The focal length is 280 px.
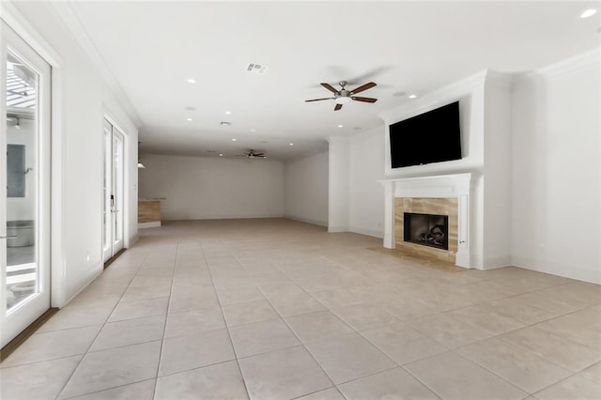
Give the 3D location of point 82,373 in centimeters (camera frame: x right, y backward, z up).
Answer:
(-146, -187, -116)

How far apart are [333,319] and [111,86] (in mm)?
5117

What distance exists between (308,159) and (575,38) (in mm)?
9976

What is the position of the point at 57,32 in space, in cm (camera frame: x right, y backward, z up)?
(-255, -295, 176)

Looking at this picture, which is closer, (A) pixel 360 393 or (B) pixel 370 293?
(A) pixel 360 393

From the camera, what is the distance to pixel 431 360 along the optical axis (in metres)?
2.04

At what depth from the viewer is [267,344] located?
88.8 inches

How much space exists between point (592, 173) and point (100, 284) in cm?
689

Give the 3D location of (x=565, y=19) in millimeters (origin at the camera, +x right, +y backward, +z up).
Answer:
(2920, -3086, 1989)

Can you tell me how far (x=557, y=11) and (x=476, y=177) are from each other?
2346 mm

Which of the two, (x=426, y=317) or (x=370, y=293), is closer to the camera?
(x=426, y=317)

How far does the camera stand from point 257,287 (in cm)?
366

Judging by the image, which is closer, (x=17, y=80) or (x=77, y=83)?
(x=17, y=80)

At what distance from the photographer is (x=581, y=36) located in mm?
3422

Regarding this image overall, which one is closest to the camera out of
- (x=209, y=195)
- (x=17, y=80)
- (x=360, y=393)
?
(x=360, y=393)

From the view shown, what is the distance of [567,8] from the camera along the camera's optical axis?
9.54 ft

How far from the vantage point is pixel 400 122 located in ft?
19.9

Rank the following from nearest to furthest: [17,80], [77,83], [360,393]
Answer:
1. [360,393]
2. [17,80]
3. [77,83]

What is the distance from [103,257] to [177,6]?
156 inches

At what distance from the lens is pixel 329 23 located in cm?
311

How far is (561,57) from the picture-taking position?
3957 millimetres

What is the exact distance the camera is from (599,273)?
3.84 m

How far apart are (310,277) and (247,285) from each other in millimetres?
936
